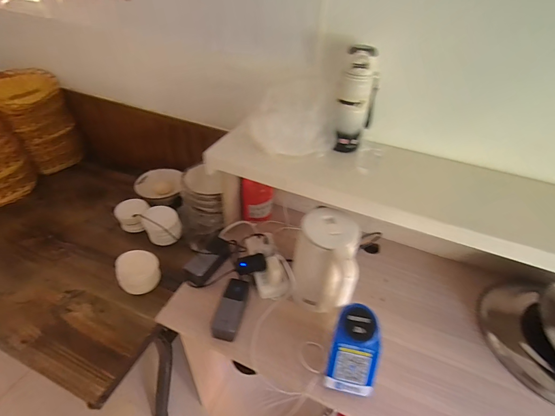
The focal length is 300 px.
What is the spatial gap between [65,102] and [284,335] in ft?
3.647

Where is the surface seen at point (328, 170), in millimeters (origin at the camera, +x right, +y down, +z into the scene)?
(115, -85, 679)

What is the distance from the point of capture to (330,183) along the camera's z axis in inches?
26.56

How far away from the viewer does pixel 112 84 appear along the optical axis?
1.067m

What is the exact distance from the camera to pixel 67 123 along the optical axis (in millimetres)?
1121

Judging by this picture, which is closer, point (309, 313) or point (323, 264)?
point (323, 264)

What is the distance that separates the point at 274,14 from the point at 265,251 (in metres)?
0.584

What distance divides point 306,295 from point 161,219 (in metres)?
0.473

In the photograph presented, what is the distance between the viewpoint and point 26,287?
2.632ft

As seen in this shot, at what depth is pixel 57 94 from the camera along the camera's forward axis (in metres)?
1.057

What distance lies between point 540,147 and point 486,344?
1.902 feet

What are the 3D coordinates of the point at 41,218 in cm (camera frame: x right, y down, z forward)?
(-78.0, 3.4, 99.4)

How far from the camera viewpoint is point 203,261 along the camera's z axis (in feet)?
2.485

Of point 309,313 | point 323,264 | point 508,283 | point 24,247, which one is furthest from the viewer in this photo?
point 24,247

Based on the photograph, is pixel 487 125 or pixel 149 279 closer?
pixel 149 279

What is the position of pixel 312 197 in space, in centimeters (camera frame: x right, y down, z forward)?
(8.0, -2.3, 68.2)

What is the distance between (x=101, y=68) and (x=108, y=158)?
0.342m

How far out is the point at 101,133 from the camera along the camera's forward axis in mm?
1138

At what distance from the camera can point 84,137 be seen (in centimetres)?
118.7

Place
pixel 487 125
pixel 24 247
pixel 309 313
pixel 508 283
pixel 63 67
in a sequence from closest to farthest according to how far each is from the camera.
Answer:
pixel 309 313, pixel 508 283, pixel 24 247, pixel 487 125, pixel 63 67

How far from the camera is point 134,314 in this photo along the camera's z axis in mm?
754

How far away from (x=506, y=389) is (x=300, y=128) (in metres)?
0.711

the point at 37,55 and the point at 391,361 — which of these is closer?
the point at 391,361
